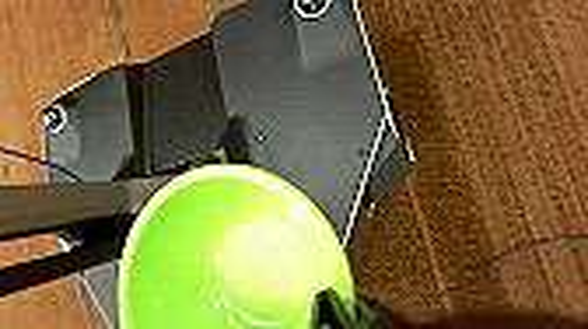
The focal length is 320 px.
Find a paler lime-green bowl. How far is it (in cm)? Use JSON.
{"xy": [232, 253], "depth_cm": 16.4}
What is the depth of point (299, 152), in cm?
42.9
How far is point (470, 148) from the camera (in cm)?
63.5
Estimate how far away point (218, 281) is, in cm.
16.3
